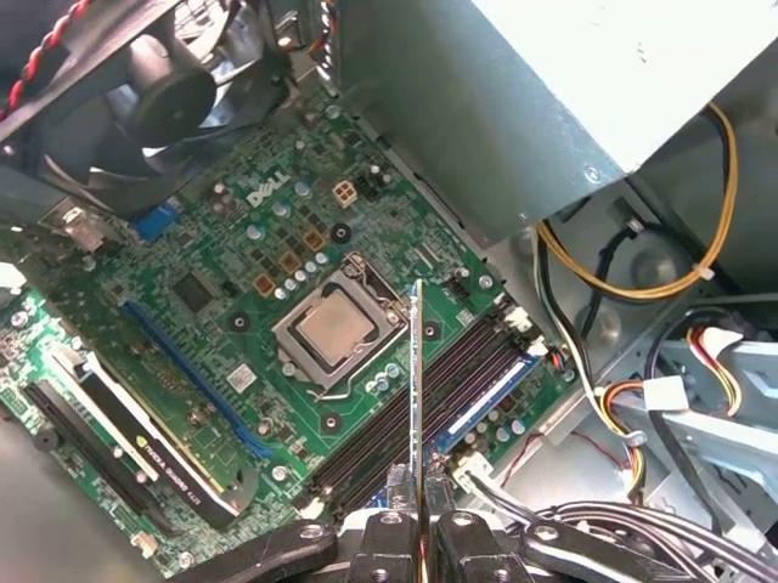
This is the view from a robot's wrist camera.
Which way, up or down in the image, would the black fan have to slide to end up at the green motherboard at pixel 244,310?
down
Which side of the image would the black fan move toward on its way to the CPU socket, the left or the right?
right
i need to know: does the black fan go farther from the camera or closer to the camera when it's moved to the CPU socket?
farther
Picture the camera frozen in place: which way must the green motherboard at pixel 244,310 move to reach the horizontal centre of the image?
right
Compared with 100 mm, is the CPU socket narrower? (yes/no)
yes
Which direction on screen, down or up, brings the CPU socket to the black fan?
up
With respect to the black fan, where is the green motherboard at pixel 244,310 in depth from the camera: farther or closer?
farther
